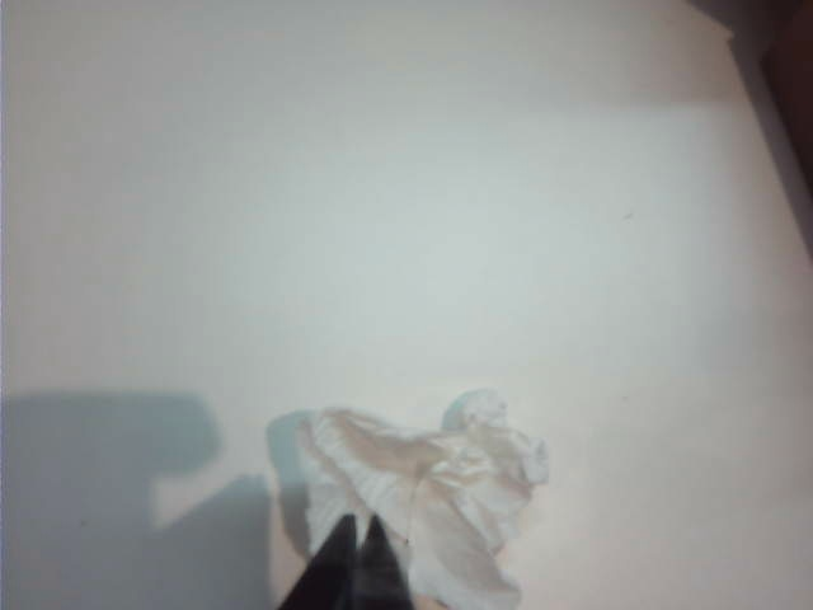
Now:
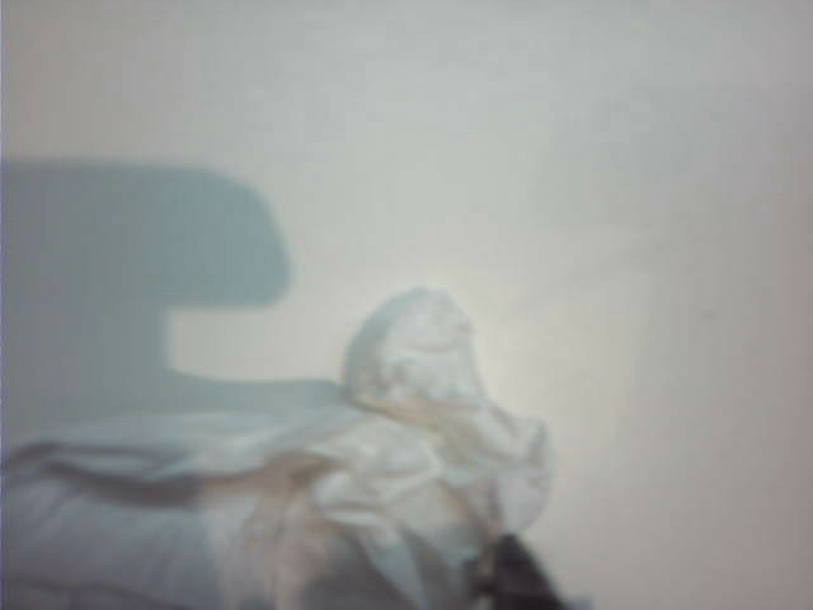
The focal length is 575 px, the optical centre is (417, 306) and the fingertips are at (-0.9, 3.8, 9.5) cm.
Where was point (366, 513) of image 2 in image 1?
[456, 481]
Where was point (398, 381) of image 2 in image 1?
[472, 422]
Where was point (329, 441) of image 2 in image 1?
[438, 439]
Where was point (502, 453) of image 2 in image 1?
[520, 447]
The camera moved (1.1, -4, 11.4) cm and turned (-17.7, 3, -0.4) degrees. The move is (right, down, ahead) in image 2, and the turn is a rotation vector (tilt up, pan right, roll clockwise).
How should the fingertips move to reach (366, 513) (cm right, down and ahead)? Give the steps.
Match in image 1: (456, 481)
Lens distortion: small
Corrected for the turn = (456, 481) rotated by (17.7, -3, 0.4) degrees = (424, 298)
Shift in y = 298 - 513 = -215 px
Pixels from centre = 298 - 306 = -8 px
Depth = (focal length × move down - pixels from centre × move ahead) / shift = (575 × (-4) - (-8) × 11.4) / (-215) = (-2300 - (-91.2)) / (-215) = -2208.8 / (-215) = 10.3 cm
Right of the camera = (x - centre x) × depth / focal length = (366 - 417) × 10.3 / 575 = -0.9 cm
Down from the camera = (y - centre y) × depth / focal length = (513 - 306) × 10.3 / 575 = 3.7 cm
Offset = (right, down, depth) - fingertips = (-0.9, 3.7, 10.3) - (-0.9, 3.8, 9.5) = (0.0, -0.1, 0.8) cm
Between the fingers? maybe
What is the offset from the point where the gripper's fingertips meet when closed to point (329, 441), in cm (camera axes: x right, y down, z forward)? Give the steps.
Match in image 1: (438, 439)
Lens distortion: small
Corrected for the turn = (438, 439) rotated by (17.7, -3, 0.4) degrees = (407, 259)
Shift in y = 259 - 441 = -182 px
Pixels from centre = 259 - 306 = -47 px
Depth = (focal length × move down - pixels from centre × move ahead) / shift = (575 × (-4) - (-47) × 11.4) / (-182) = (-2300 - (-535.8)) / (-182) = -1764.2 / (-182) = 9.7 cm
Right of the camera = (x - centre x) × depth / focal length = (329 - 417) × 9.7 / 575 = -1.5 cm
Down from the camera = (y - centre y) × depth / focal length = (441 - 306) × 9.7 / 575 = 2.3 cm
Offset = (right, down, depth) - fingertips = (-1.5, 2.3, 9.7) - (-0.9, 3.8, 9.5) = (-0.6, -1.5, 0.2) cm
Between the fingers? maybe
